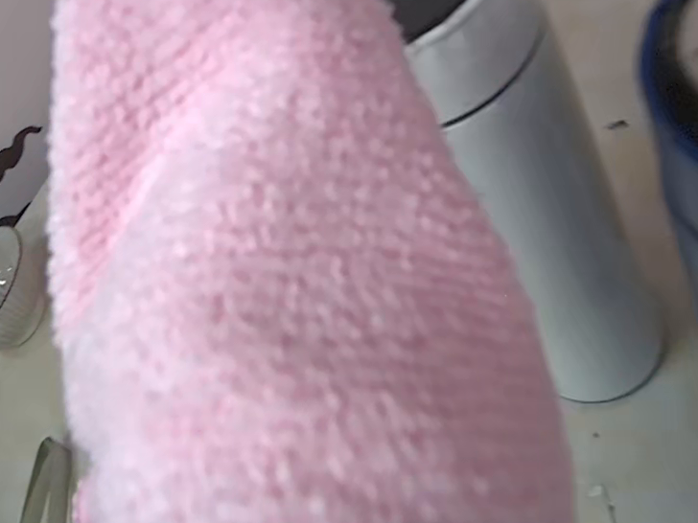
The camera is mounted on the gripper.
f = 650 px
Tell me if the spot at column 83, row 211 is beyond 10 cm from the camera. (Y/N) N
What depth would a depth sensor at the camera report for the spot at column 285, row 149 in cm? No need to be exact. 6
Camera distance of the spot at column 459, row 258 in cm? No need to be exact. 7
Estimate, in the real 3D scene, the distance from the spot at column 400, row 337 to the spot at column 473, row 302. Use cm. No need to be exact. 1
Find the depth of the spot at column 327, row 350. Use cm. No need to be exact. 5
